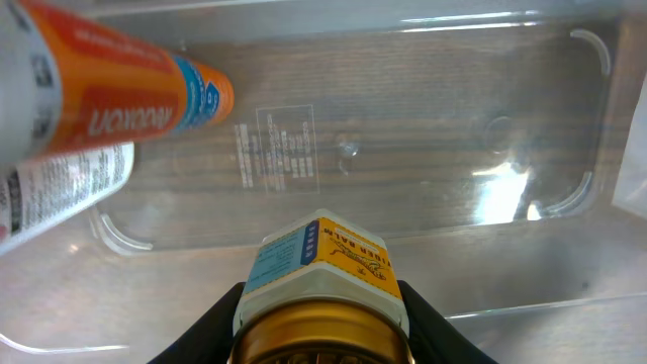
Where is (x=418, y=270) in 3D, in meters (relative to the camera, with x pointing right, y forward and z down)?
(0.059, 0.207, 0.055)

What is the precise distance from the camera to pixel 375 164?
18.5cm

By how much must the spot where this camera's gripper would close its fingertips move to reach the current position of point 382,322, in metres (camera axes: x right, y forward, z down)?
(0.014, -0.023, -0.003)

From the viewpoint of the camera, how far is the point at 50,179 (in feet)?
0.370

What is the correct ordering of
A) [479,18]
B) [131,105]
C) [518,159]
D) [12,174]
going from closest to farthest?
[131,105] → [12,174] → [479,18] → [518,159]

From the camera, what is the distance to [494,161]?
0.187m

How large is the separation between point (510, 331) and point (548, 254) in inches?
2.43

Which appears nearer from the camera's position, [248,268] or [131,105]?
[131,105]

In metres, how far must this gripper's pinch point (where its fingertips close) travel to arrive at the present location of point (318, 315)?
0.027

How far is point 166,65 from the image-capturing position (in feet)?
0.287

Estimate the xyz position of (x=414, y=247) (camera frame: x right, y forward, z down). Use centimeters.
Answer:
(5.5, 20.2, 4.0)

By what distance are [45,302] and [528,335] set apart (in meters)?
0.318

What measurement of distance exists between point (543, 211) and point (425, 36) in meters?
0.127

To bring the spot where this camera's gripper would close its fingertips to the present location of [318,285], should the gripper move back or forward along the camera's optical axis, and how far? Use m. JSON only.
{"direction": "back", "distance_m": 0.022}

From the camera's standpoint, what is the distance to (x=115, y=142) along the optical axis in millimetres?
70

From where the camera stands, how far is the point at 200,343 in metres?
0.062

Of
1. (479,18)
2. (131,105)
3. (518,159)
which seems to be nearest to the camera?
(131,105)

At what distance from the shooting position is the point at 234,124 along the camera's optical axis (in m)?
0.175

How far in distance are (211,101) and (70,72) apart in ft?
0.264

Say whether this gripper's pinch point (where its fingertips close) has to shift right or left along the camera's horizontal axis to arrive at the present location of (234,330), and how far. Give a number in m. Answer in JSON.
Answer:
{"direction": "left", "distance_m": 0.020}

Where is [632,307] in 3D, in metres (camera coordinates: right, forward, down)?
(0.211, 0.224, 0.086)

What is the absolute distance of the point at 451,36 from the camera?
0.548ft

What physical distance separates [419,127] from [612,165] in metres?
0.118

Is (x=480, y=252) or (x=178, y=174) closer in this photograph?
(x=178, y=174)

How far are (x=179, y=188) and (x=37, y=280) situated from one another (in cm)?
10.8

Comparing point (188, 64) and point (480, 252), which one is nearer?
point (188, 64)

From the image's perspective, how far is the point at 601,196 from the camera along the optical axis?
0.197 meters
